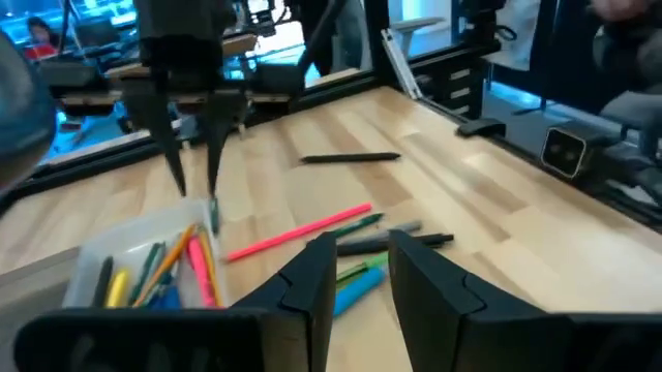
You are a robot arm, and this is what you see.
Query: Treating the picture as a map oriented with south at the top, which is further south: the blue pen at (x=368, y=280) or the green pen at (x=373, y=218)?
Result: the green pen
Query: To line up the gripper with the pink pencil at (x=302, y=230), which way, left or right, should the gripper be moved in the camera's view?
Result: left
